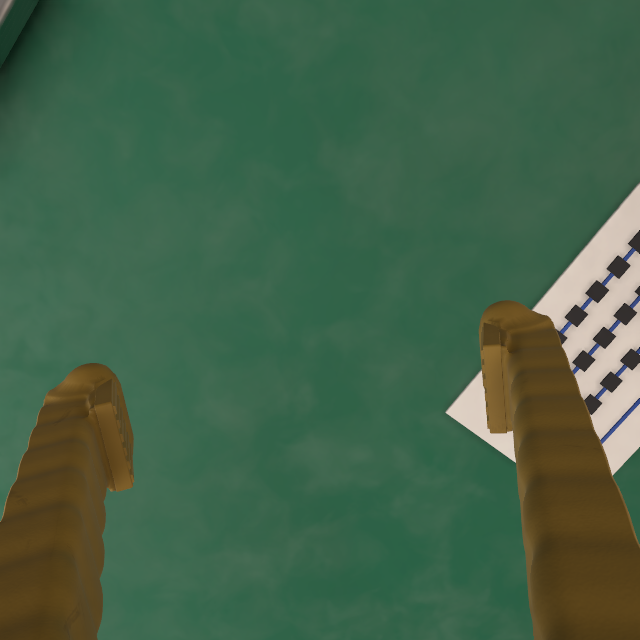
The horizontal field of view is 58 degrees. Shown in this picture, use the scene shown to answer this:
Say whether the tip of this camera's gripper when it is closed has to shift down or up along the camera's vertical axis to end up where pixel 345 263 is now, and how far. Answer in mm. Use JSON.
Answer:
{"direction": "up", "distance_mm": 67}

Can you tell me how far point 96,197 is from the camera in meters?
0.42

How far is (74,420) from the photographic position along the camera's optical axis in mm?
184

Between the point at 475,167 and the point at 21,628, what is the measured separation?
398 millimetres

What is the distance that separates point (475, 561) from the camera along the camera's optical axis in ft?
1.64

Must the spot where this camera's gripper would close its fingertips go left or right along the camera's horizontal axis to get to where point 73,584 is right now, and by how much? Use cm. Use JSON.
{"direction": "left", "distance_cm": 4.0}

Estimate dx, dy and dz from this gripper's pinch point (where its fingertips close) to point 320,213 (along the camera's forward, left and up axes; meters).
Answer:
(0.192, -0.007, 0.103)

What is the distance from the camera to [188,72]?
0.40 m

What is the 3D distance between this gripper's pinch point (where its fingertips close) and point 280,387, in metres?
0.23

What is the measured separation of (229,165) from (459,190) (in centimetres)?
17.0

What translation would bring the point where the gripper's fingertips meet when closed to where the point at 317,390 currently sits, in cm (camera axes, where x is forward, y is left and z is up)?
(22.6, -0.5, -3.3)

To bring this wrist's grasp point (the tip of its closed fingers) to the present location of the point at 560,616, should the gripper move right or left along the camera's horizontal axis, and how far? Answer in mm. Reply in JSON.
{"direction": "right", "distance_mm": 41}

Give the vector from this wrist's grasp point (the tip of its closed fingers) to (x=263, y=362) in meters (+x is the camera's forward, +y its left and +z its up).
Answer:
(0.219, 0.038, -0.010)

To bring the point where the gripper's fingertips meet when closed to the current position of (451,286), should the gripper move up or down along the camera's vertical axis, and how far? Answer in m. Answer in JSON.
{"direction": "up", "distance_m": 0.050}

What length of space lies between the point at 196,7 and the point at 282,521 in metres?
0.40

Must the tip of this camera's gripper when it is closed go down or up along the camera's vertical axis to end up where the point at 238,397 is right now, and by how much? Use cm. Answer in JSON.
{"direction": "down", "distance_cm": 3.8}

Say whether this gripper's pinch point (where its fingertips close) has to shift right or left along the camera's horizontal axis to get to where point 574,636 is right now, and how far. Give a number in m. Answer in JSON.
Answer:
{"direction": "right", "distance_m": 0.041}

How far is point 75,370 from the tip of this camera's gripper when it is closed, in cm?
8.7

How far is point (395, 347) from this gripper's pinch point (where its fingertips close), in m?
0.23

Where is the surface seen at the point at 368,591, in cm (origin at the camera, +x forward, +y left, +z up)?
(50.5, -4.3, -24.0)
